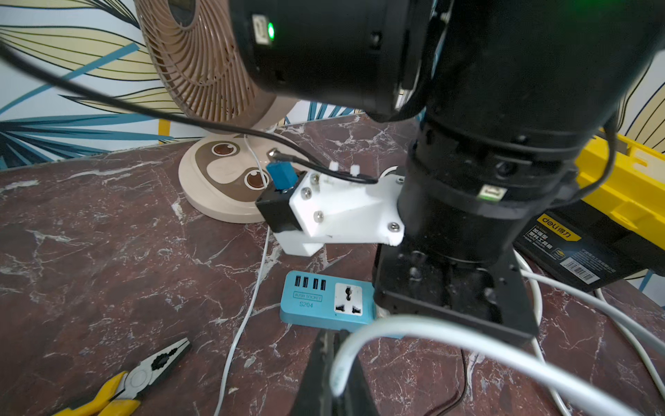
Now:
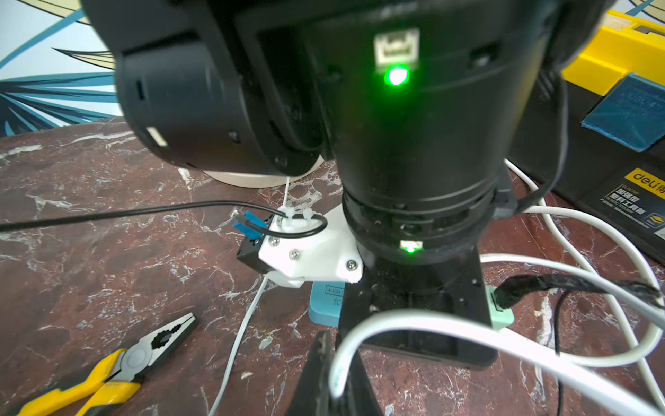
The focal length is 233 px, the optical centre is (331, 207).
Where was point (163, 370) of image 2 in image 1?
[160, 389]
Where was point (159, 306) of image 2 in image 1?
[156, 332]
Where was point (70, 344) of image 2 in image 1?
[74, 369]
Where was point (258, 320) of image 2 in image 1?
[243, 342]
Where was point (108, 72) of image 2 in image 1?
[108, 114]
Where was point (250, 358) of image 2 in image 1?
[237, 375]
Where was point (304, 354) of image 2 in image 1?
[284, 369]
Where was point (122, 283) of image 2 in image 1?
[121, 312]
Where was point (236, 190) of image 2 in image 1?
[225, 225]
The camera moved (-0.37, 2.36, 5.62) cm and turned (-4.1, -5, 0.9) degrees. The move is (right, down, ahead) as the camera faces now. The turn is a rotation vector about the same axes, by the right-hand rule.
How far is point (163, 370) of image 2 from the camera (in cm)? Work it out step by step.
Match in image 1: (160, 389)
Lens distortion: small, but non-square pixels can throw off triangulation
Estimated depth ≈ 19.0 cm
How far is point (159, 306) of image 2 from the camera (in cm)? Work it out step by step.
Match in image 1: (156, 332)
Lens distortion: small, but non-square pixels can throw off triangulation
Estimated depth ≈ 21.7 cm
